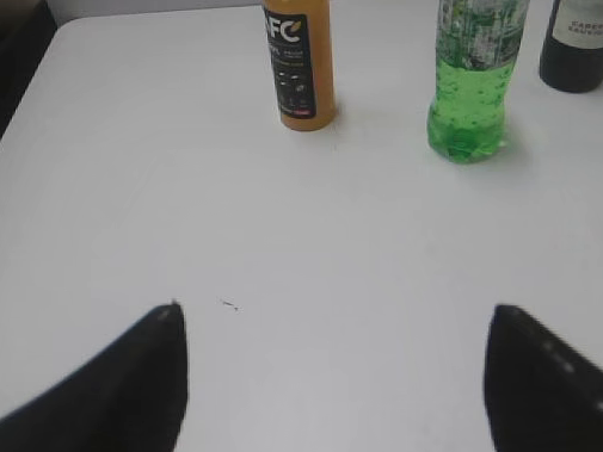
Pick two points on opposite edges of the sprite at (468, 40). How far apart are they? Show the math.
True size ≈ 5.8 cm
Edges: (436, 37), (520, 45)
Size in pixels = √((520 - 436)² + (45 - 37)²) = 84 px
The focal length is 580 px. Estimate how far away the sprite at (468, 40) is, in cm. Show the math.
Distance = focal length · true size / size in pixels = 580 · 5.8 / 84 = 40.0 cm
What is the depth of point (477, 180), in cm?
47.0
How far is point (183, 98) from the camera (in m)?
0.57
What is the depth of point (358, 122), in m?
0.53
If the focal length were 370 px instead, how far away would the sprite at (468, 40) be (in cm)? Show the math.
Distance = focal length · true size / size in pixels = 370 · 5.8 / 84 = 25.5 cm
